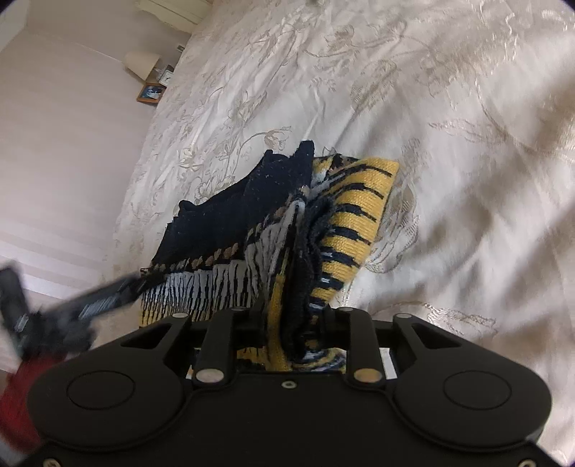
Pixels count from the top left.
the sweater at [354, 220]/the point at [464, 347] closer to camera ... the point at [464, 347]
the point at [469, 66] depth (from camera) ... 13 centimeters
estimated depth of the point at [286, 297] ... 12 centimeters
